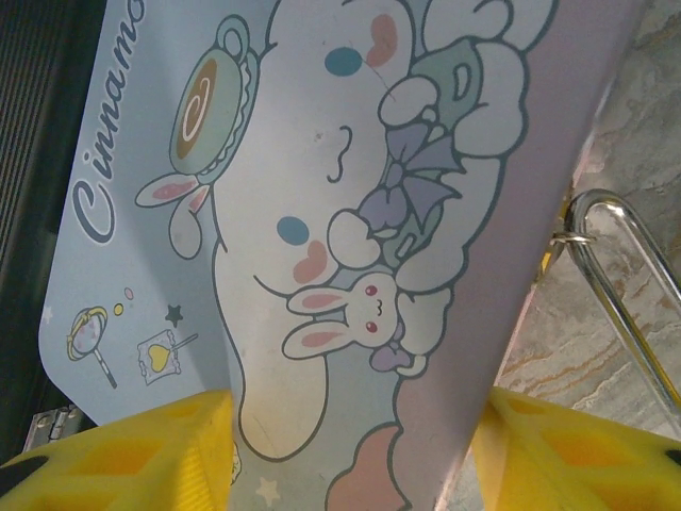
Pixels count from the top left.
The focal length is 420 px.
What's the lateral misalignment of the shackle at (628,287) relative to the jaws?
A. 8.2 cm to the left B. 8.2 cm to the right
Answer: B.
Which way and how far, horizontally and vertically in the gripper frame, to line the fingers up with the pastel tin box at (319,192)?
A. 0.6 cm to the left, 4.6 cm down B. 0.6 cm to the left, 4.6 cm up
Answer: B.
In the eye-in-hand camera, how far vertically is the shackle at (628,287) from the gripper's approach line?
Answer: 1.1 cm up
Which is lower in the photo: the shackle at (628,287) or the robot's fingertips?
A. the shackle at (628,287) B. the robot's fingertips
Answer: B.
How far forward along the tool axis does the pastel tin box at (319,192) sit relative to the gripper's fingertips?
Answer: 1.3 cm
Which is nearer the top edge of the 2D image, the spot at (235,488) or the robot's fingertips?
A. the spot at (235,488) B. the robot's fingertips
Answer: B.
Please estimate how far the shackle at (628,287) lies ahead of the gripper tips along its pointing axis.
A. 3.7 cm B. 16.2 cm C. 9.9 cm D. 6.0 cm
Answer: A.
